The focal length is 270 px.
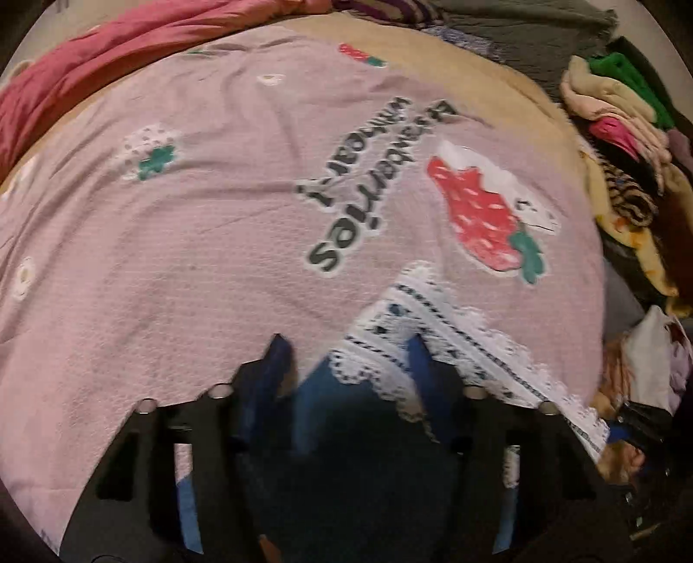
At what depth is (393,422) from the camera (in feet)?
0.35

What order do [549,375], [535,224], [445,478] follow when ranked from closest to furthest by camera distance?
[445,478] → [549,375] → [535,224]

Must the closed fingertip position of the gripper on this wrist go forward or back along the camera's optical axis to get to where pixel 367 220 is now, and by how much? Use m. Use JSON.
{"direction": "forward", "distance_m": 0.022}

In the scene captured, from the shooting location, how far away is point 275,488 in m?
0.09

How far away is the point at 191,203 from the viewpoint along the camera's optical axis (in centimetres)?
14.3

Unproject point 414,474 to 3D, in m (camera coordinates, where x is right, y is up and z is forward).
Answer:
(0.033, -0.094, 0.098)

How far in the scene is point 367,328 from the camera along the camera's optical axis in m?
0.12

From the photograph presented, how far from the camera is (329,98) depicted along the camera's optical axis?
0.672 ft

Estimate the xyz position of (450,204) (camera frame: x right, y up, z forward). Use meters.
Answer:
(0.068, 0.047, 0.160)

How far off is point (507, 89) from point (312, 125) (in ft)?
1.69

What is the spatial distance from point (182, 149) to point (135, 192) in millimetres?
49

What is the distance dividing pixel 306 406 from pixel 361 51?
405 millimetres

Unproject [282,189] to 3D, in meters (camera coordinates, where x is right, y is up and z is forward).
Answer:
(-0.039, 0.054, 0.156)

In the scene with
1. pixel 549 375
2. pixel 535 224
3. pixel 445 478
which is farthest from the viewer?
pixel 535 224

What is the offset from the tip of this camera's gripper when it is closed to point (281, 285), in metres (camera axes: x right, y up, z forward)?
(-0.032, 0.030, 0.002)

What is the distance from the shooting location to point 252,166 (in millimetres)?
160

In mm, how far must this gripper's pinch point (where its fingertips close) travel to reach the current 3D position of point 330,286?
31

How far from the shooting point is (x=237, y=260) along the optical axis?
13.4 cm

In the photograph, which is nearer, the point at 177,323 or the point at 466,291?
the point at 177,323

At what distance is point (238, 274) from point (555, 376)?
0.20 meters

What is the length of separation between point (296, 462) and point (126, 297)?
0.409 feet

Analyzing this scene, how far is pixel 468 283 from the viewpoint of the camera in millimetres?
140

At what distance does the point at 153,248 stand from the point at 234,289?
0.200 feet

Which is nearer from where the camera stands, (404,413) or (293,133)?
(404,413)

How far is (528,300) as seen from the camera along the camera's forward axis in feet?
0.44

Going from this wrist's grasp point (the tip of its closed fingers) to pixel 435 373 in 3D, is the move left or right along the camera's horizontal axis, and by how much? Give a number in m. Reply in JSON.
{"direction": "right", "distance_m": 0.032}

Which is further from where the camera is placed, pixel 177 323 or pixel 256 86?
pixel 256 86
